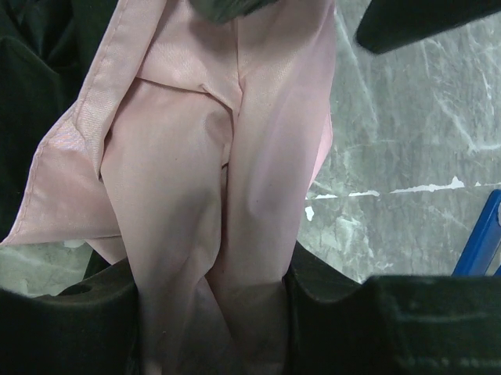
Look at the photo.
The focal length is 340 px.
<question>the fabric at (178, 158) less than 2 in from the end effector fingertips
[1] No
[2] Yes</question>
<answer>1</answer>
